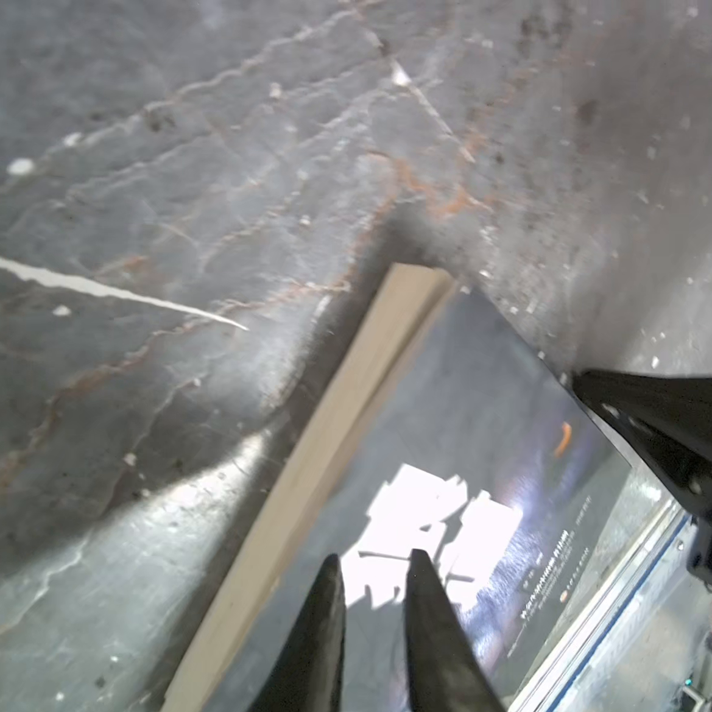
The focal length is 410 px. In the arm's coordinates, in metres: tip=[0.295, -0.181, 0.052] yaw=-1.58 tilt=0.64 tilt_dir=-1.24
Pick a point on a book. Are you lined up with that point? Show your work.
Book: pixel (452, 458)
Going straight down, the gripper lands at: (308, 501)
Error right in the image ≈ 0.060 m
Error up in the image ≈ -0.005 m (as if seen from straight overhead; perspective puts the point's pixel above the landing spot)
Image right, in the arm's axes = (cos(yaw), sin(yaw)) = (cos(-1.58), sin(-1.58)) = (-0.009, -1.000)
Image up, in the arm's axes = (-sin(yaw), cos(yaw)) = (1.000, -0.009)
Move = error right × image right + error up × image up = 0.060 × (-0.009, -1.000) + (-0.005) × (1.000, -0.009) = (-0.006, -0.060) m
Target = tip + move = (0.295, -0.181) + (-0.006, -0.060) = (0.289, -0.241) m
Length of the move = √((-0.006)² + (-0.060)²) = 0.060 m
Lined up (within 0.02 m)? 0.060 ≥ 0.02, so no
